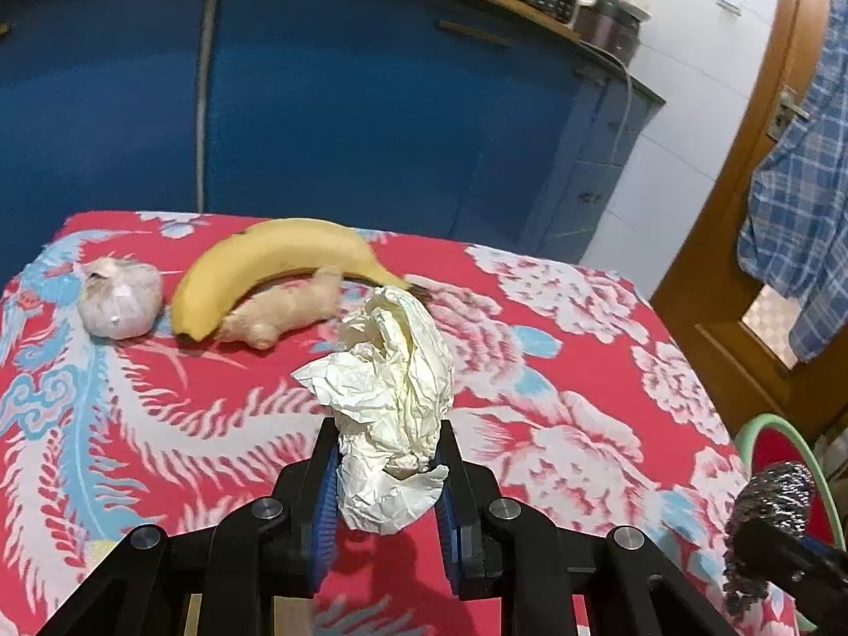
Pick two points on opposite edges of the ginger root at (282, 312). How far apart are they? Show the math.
Actual span ≈ 2.7 cm
Opposite edges: (270, 287), (291, 330)
Span in pixels = √((291 - 270)² + (330 - 287)²) = 48 px
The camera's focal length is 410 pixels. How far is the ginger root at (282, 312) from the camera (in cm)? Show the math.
Distance from the camera = focal length · actual span / span in pixels = 410 · 2.7 / 48 = 23.1 cm
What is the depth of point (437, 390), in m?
0.101
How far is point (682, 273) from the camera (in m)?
1.038
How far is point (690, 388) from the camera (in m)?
0.274
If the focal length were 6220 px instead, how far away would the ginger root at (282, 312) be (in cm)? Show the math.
Distance from the camera = focal length · actual span / span in pixels = 6220 · 2.7 / 48 = 349.9 cm
